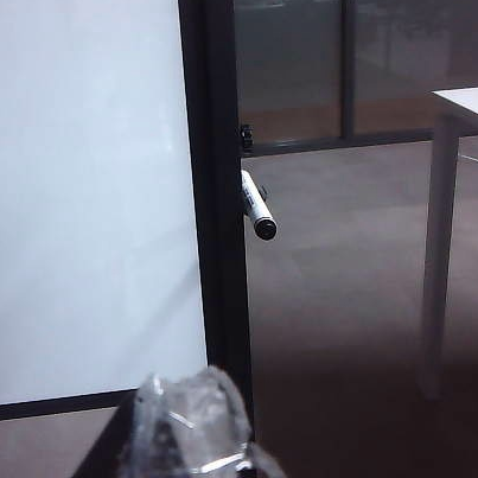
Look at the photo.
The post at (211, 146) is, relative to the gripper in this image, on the right.
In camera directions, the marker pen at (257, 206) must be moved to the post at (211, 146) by 3.6 centimetres left, 4.6 centimetres up and 0.5 centimetres back.
